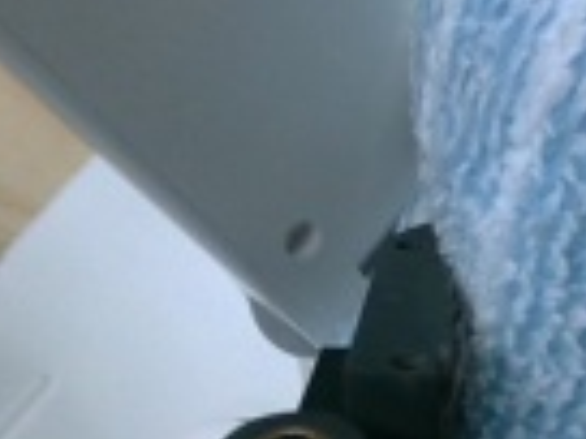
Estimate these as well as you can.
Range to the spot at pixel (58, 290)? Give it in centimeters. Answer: 19.2 cm.
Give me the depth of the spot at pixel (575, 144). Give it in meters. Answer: 0.075 m.
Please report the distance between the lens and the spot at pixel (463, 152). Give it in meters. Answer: 0.083 m.
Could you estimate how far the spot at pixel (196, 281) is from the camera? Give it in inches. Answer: 6.8 in.
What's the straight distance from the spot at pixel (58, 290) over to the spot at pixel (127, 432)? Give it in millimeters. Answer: 41 mm.
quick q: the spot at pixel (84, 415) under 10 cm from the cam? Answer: No.
